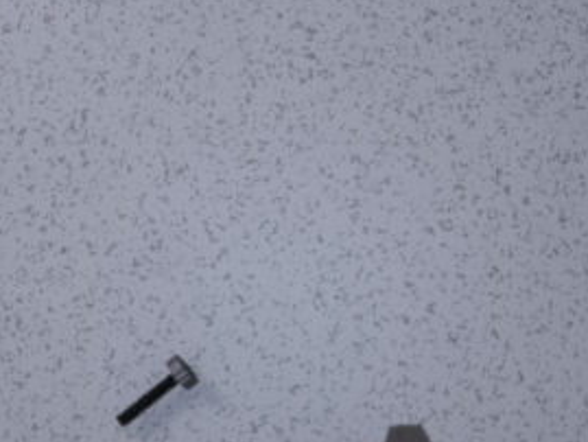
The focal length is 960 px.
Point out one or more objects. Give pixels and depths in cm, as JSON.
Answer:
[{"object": "bolt", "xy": [160, 390], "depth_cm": 24.7}]

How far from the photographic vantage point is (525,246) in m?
0.253

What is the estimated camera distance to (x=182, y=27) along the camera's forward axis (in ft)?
0.851

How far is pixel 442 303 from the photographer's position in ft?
0.829

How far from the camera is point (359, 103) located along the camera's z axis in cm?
25.7

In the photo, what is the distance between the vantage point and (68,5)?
261 mm
